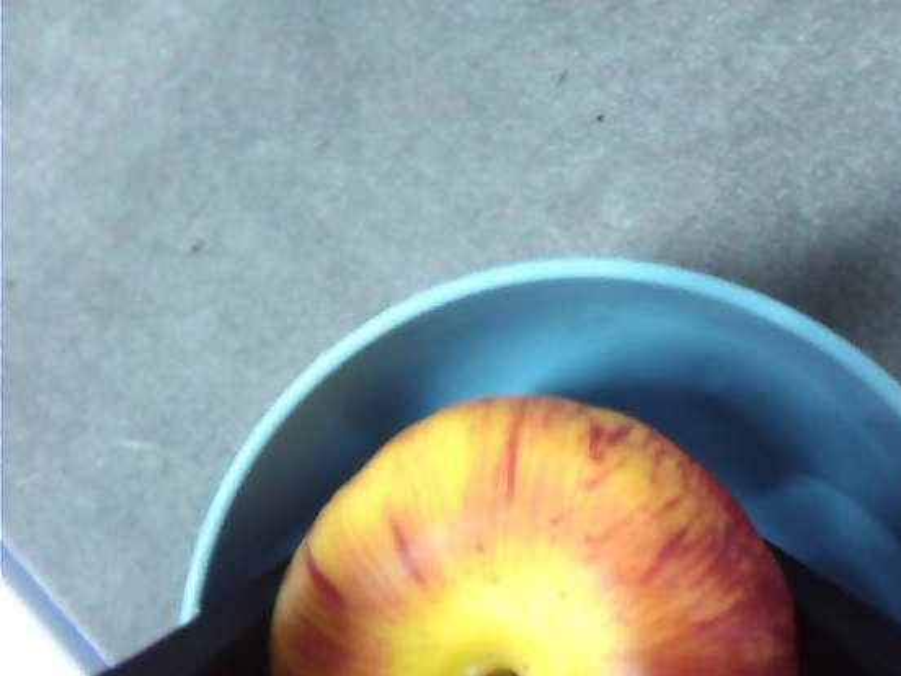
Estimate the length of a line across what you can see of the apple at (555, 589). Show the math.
True size ~ 6.4 cm
Endpoints: (281, 589), (787, 589)
Apparent size = 787 - 281 = 506 px
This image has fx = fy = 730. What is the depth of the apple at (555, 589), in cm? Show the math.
Distance = focal length * true size / apparent size = 730 * 6.4 / 506 = 9.2 cm
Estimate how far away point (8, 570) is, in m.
0.181
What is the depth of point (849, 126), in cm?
15.4
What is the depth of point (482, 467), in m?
0.088
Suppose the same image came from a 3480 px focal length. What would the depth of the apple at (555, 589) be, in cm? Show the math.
Distance = focal length * true size / apparent size = 3480 * 6.4 / 506 = 44.0 cm
